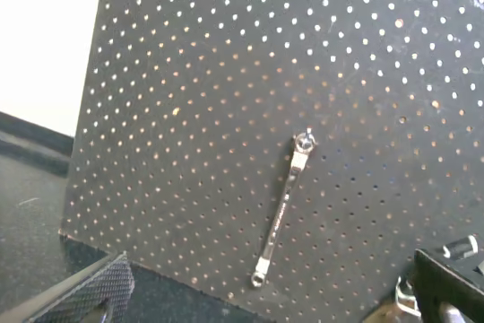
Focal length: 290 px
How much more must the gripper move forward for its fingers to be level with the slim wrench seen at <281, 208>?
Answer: 0.212m.
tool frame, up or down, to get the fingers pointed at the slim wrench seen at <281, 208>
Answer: Down.
